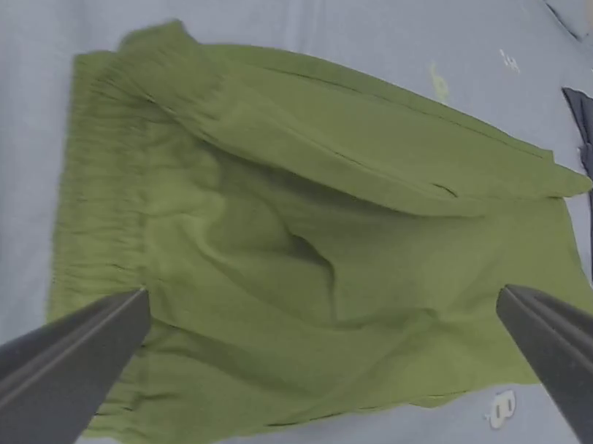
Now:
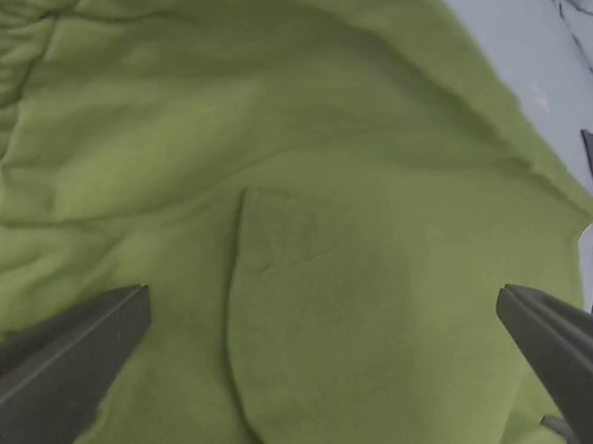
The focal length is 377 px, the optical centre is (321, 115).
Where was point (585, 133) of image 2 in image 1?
[567, 90]
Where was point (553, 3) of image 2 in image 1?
out of view
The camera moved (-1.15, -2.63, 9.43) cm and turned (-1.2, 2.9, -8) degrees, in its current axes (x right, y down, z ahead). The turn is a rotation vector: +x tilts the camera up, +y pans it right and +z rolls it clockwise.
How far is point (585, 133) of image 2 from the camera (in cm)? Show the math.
In image 1: (567, 90)
Lens distortion: too large to triangulate
Estimated depth ≈ 53.1 cm
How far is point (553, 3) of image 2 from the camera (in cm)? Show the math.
In image 1: out of view, so can't triangulate
Estimated depth ≈ 64.2 cm
